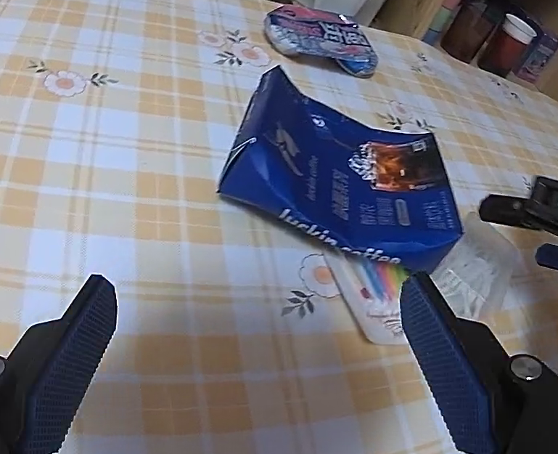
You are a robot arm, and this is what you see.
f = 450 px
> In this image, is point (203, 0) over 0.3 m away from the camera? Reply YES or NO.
YES.
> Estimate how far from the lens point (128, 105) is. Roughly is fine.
0.29 m.
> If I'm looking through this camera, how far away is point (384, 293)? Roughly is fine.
0.27 m.
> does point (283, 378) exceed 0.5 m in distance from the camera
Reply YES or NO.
NO.
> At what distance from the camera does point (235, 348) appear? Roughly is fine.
0.22 m.
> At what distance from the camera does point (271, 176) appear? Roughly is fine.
0.23 m.
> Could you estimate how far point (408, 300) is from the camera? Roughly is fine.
0.11 m.
